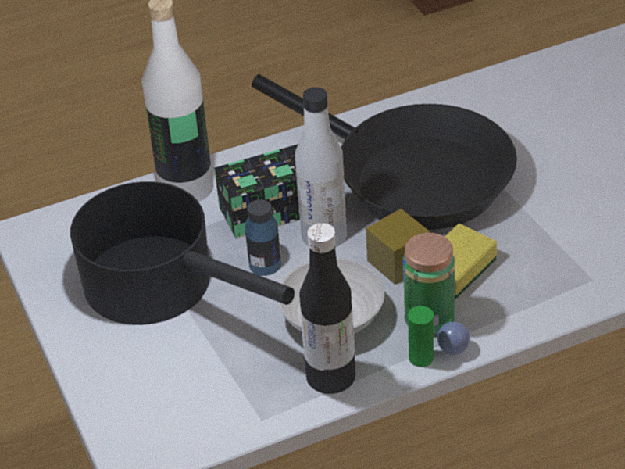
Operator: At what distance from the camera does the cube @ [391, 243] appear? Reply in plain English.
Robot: Seen from the camera, the cube @ [391, 243] lies at a depth of 199 cm.
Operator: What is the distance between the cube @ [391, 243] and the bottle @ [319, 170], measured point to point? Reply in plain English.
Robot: The distance separating the cube @ [391, 243] and the bottle @ [319, 170] is roughly 13 cm.
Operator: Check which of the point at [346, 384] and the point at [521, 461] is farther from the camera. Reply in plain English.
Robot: Of the pair the point at [346, 384] and the point at [521, 461], the one farther out is the point at [521, 461].
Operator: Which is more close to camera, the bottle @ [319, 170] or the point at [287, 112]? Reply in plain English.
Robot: Of the bottle @ [319, 170] and the point at [287, 112], the one in front from the camera's view is the bottle @ [319, 170].
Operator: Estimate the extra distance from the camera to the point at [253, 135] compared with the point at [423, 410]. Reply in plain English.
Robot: The extra depth of the point at [253, 135] over the point at [423, 410] is 66 cm.
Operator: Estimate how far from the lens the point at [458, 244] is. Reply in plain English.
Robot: Along the camera's viewing axis, the point at [458, 244] is 202 cm out.
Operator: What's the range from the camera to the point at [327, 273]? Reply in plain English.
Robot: Seen from the camera, the point at [327, 273] lies at a depth of 178 cm.
